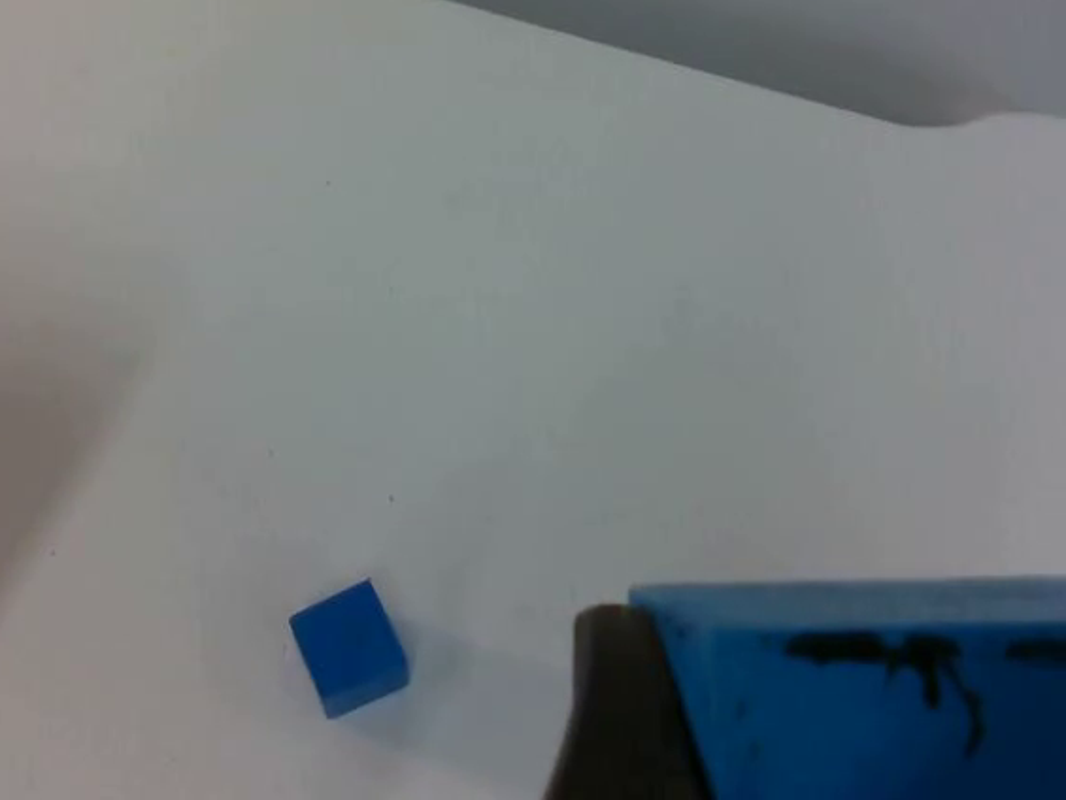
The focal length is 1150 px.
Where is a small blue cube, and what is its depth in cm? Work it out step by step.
Position in the image: (349, 646)
Endpoints: (327, 598), (374, 701)
Apparent size = √((374 - 327)² + (701 - 598)²) = 113 px
Physical size ≈ 3.7 cm
Depth = focal length × physical size / apparent size = 1150 × 3.7 / 113 = 37.7 cm
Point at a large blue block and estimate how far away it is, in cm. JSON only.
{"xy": [859, 685], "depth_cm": 8.3}
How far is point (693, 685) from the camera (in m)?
0.090
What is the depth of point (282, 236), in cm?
47.7
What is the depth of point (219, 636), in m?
0.392
